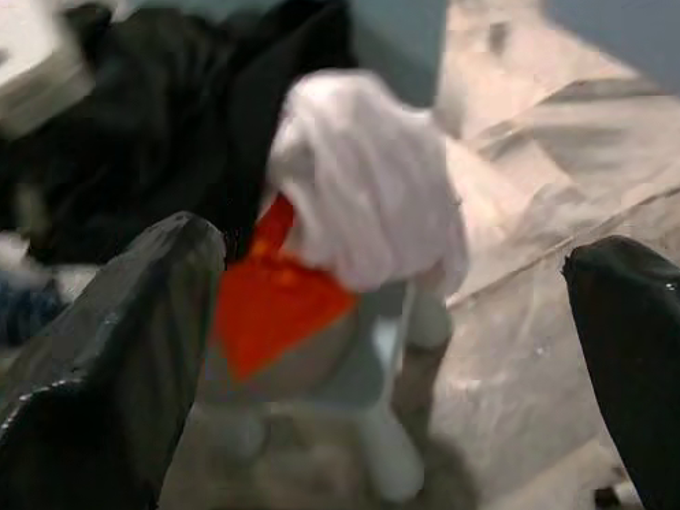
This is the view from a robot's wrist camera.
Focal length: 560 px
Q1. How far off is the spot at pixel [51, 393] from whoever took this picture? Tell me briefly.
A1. Around 5.8 cm.

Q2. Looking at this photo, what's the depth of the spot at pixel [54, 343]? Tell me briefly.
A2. Roughly 6.3 cm from the viewpoint.

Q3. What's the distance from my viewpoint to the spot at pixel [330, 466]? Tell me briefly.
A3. Maybe 90.1 cm.

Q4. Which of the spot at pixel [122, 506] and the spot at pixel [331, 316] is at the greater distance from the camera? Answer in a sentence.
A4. The spot at pixel [331, 316] lies farther out.

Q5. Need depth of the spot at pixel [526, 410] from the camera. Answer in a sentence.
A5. The spot at pixel [526, 410] sits about 89.2 cm away.

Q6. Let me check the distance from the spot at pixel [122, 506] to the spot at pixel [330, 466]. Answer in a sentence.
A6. They're about 88.7 cm apart.

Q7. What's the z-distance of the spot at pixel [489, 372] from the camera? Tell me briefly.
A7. Somewhere near 94.1 cm.

